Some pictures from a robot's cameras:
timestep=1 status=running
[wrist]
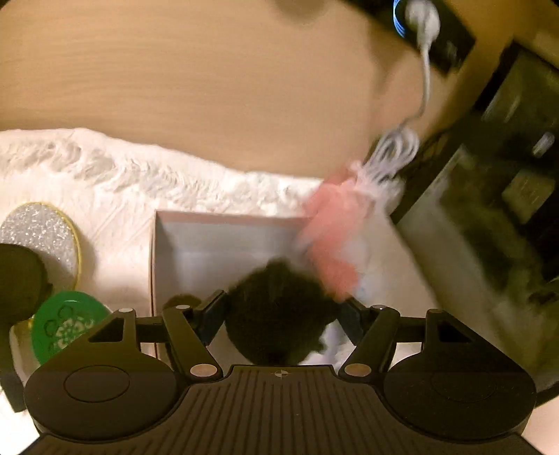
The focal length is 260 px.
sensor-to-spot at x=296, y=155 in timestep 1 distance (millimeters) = 351
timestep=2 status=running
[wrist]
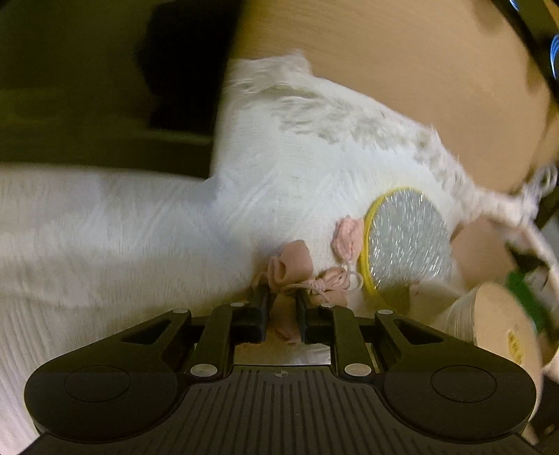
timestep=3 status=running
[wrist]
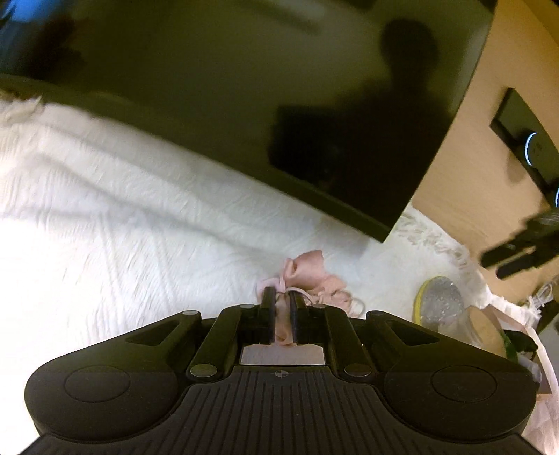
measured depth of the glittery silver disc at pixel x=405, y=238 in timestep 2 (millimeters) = 191
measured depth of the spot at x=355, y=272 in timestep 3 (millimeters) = 288
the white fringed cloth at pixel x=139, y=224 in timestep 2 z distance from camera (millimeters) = 130
